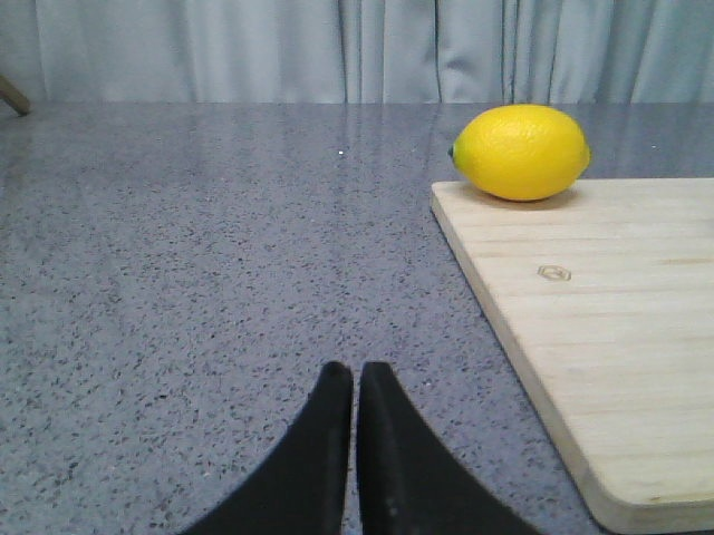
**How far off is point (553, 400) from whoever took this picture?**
~0.210 m.

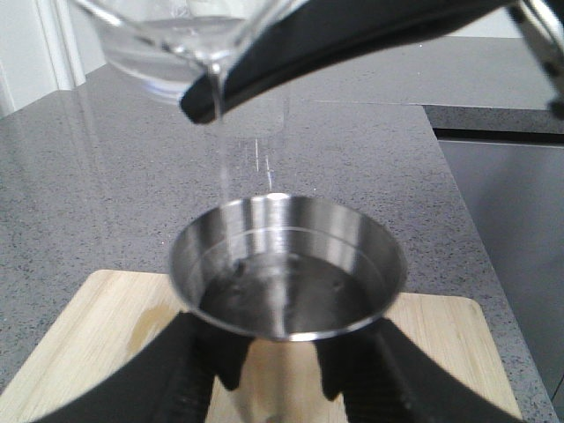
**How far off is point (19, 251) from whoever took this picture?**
~0.374 m.

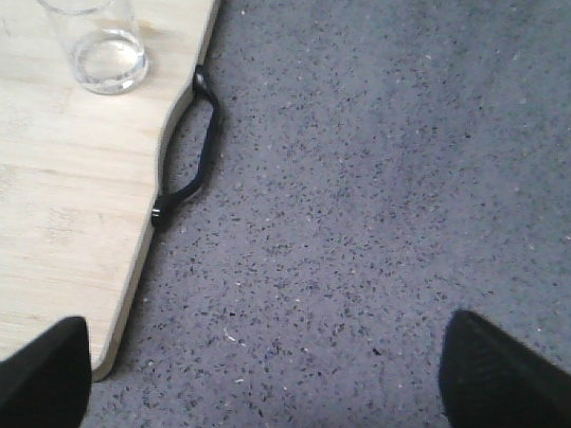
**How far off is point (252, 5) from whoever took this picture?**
~0.375 m.

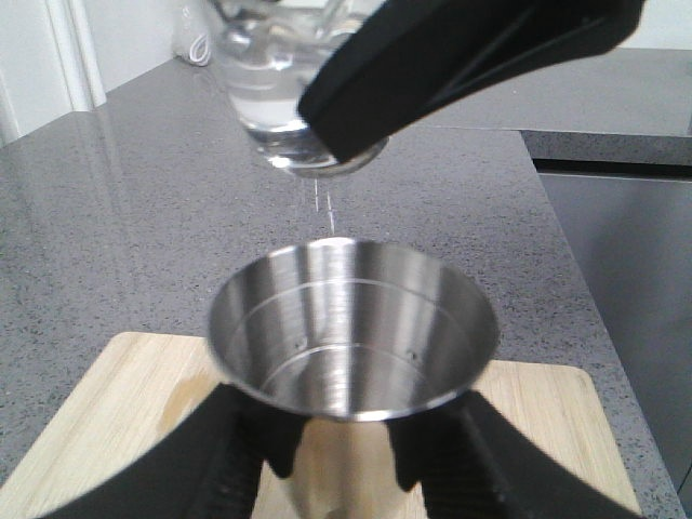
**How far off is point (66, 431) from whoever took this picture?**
~0.263 m.

